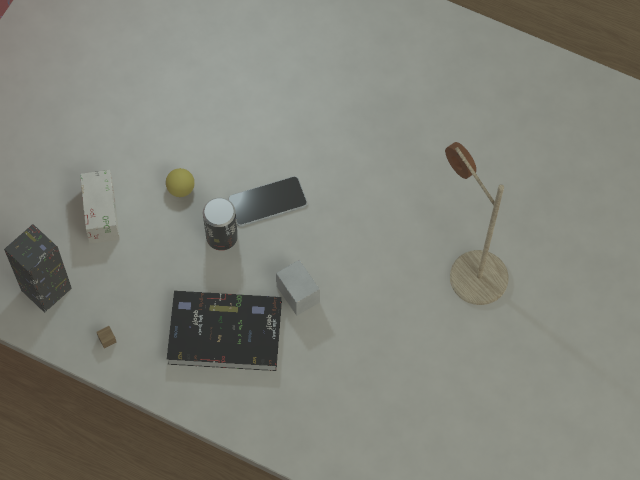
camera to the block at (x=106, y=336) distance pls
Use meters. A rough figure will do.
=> 3.2
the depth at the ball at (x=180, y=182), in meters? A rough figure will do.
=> 3.3
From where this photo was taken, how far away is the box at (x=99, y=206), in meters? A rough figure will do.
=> 3.3
